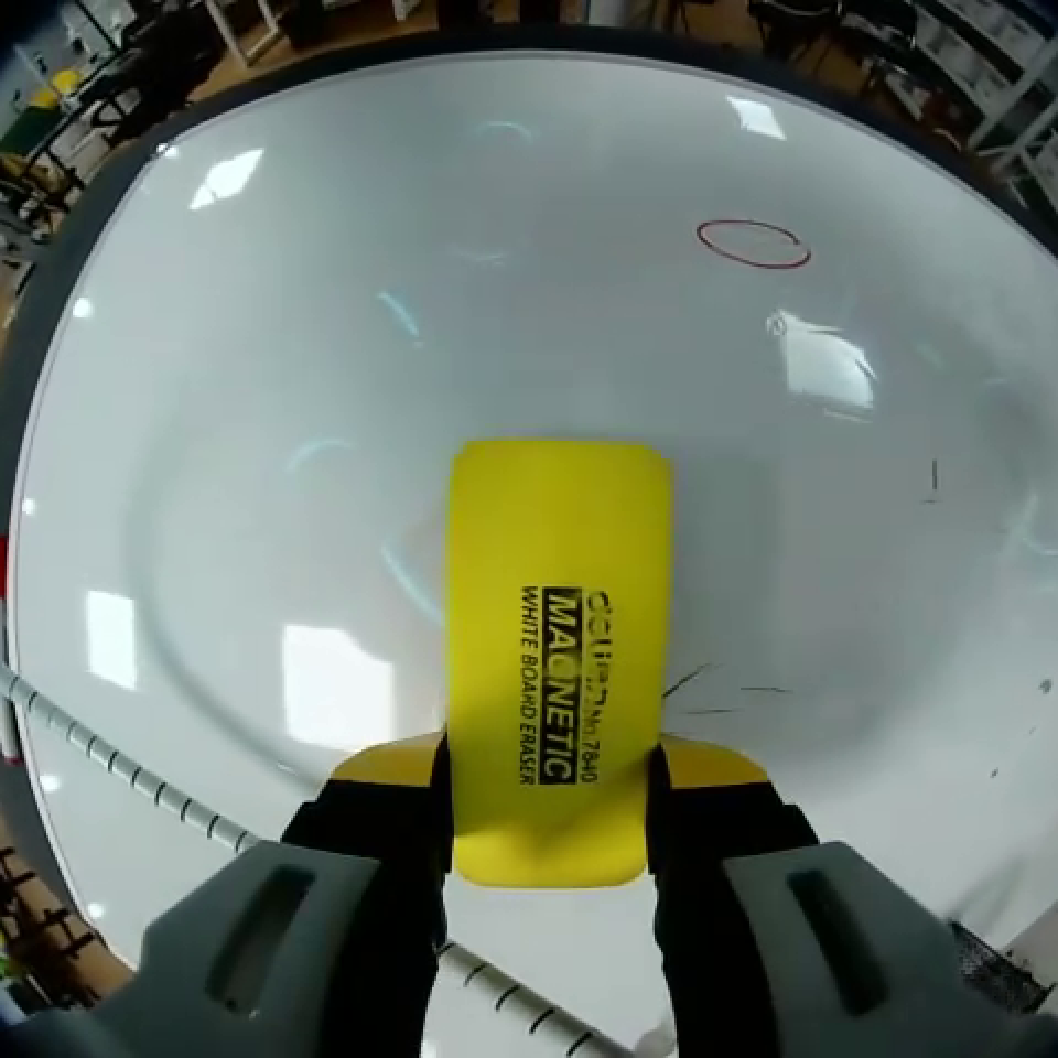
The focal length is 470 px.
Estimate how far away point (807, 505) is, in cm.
12.7
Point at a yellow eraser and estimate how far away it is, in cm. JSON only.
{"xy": [560, 523], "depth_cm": 9.0}
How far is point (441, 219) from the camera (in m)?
0.14
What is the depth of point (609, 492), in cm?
9.1
